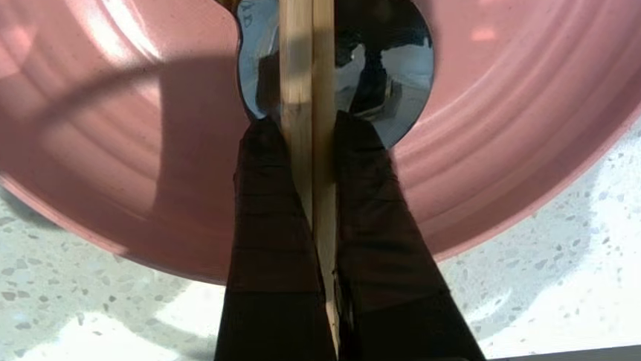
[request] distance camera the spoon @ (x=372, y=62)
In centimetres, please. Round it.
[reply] 14 cm
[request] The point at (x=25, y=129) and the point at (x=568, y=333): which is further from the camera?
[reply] the point at (x=568, y=333)
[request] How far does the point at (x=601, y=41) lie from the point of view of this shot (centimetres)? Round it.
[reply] 14 cm
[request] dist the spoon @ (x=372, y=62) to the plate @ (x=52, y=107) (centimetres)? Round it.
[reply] 9 cm
